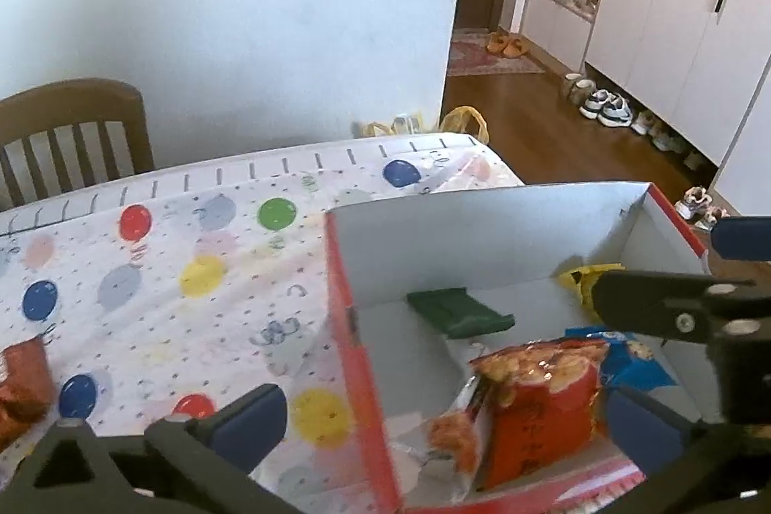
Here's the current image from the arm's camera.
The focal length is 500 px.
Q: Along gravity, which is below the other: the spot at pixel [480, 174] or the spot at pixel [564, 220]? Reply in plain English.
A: It's the spot at pixel [480, 174].
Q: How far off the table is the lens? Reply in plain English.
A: It's 327 mm up.
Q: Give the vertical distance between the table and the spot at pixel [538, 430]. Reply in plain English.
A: Its height is 57 mm.
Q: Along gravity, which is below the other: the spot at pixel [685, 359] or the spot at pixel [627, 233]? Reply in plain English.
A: The spot at pixel [685, 359] is lower.
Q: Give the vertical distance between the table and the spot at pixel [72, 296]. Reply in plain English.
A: Its height is 0 mm.
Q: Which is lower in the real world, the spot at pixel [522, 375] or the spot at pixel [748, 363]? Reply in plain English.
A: It's the spot at pixel [522, 375].
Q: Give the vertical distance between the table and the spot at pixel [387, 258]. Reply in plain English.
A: It's 52 mm up.
